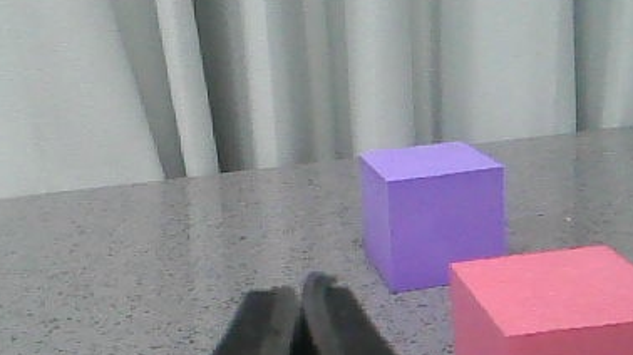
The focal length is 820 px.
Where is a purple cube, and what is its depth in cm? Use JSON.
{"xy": [434, 213], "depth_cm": 41.2}
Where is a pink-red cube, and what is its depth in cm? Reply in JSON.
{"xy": [575, 352], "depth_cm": 24.7}
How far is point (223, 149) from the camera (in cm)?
69.3
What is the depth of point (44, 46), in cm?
63.7
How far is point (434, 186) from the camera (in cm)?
40.9
